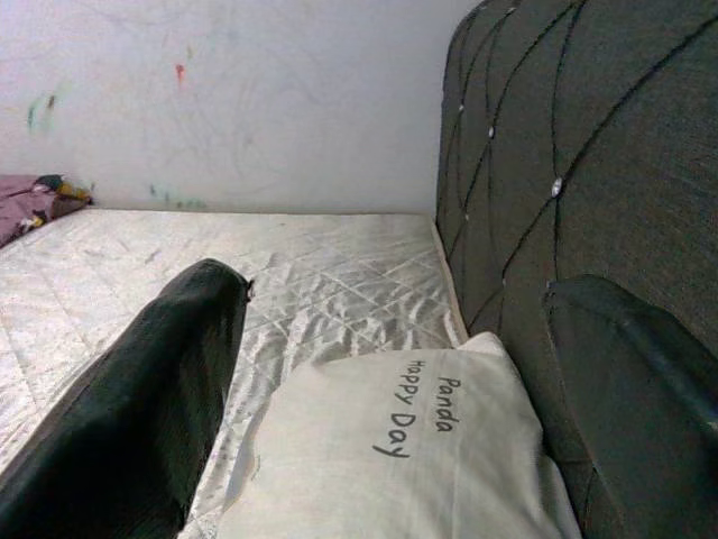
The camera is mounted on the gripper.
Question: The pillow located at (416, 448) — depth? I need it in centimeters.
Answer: ~39.7 cm

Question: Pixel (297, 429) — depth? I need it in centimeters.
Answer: ~42.2 cm

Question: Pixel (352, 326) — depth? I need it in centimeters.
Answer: ~83.8 cm

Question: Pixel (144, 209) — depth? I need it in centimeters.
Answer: ~137.0 cm

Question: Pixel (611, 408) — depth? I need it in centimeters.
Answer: ~7.9 cm

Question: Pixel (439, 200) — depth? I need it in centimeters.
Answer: ~117.5 cm

